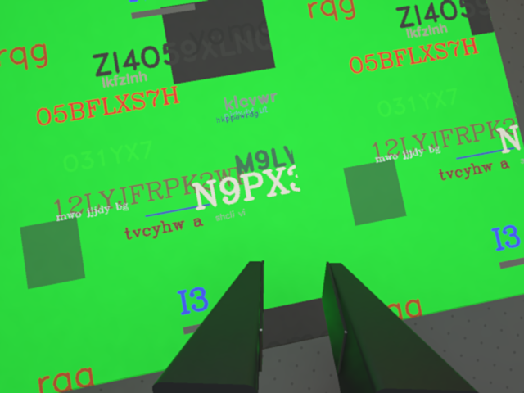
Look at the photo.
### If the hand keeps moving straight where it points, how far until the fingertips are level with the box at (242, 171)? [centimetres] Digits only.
3.4

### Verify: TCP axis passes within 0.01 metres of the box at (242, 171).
no

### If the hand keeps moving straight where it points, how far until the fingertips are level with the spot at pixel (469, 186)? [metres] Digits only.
0.037

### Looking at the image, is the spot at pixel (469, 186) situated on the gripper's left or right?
right

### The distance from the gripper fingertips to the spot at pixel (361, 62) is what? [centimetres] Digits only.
9.7

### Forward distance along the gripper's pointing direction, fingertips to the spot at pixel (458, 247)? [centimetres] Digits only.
2.3

